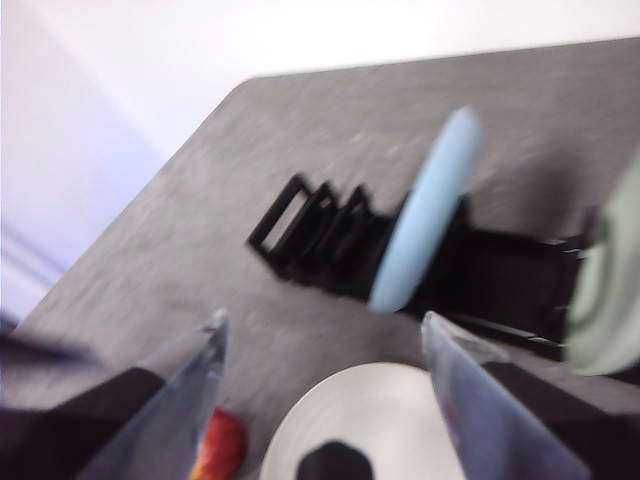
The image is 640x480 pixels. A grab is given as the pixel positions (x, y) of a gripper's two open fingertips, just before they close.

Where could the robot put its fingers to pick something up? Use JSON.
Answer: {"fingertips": [[571, 234], [609, 241]]}

